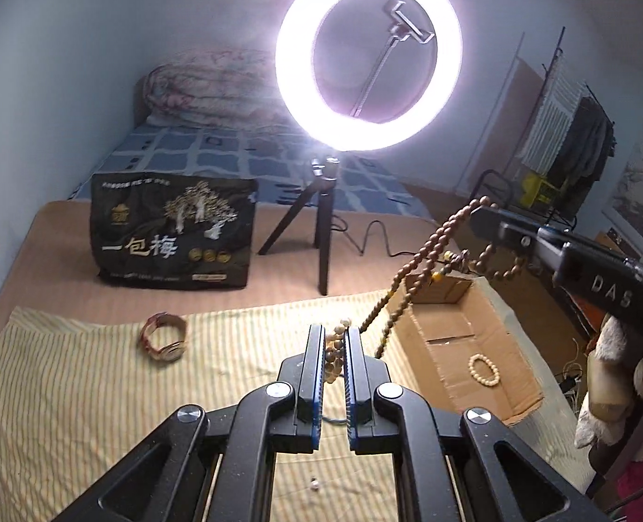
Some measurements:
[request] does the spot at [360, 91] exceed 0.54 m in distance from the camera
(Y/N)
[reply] N
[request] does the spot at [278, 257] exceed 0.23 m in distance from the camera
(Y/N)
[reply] Y
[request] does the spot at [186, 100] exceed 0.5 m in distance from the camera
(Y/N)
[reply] Y
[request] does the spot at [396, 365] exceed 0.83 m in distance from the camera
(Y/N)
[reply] N
